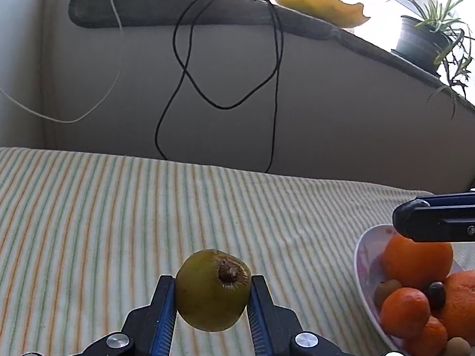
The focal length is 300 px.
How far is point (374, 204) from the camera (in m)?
0.350
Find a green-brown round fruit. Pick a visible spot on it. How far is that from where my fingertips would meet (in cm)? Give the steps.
Where the fingertips would meet: pixel (211, 283), depth ≈ 13.1 cm
Green-brown round fruit: pixel (213, 290), depth ≈ 11.0 cm
Ahead = object depth − fingertip depth = 11.0 − 13.1 = -2.1 cm
Right of the fingertips ≈ 0.1 cm
Down from the fingertips ≈ -0.3 cm
Distance = √(ahead² + right² + down²) = √((-2.1)² + 0.1² + (-0.3)²) = 2.1 cm
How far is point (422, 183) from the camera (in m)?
0.665
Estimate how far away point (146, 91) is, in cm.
44.1
